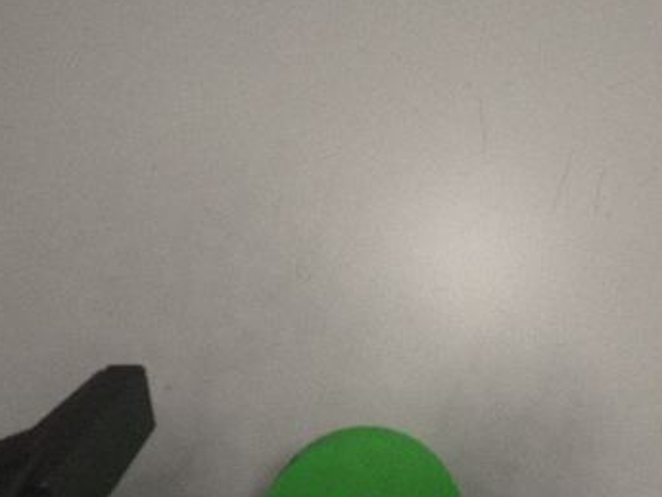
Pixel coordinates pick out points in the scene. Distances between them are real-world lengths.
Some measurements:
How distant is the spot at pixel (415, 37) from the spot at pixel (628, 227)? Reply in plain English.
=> The Euclidean distance from the spot at pixel (628, 227) to the spot at pixel (415, 37) measures 0.109 m.
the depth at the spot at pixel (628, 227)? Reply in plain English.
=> The depth of the spot at pixel (628, 227) is 0.206 m.
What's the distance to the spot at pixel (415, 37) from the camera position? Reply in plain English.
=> By my estimate, the spot at pixel (415, 37) is 0.221 m from the camera.
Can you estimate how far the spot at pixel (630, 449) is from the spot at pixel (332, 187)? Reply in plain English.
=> The spot at pixel (630, 449) lies at a distance from the spot at pixel (332, 187) of about 0.148 m.
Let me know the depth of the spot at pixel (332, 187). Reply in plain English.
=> From the lens, the spot at pixel (332, 187) is about 0.218 m away.
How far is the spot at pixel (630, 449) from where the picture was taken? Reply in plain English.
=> The spot at pixel (630, 449) sits 0.197 m from the camera.
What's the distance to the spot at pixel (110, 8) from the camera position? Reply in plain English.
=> The range from the camera to the spot at pixel (110, 8) is 0.232 m.
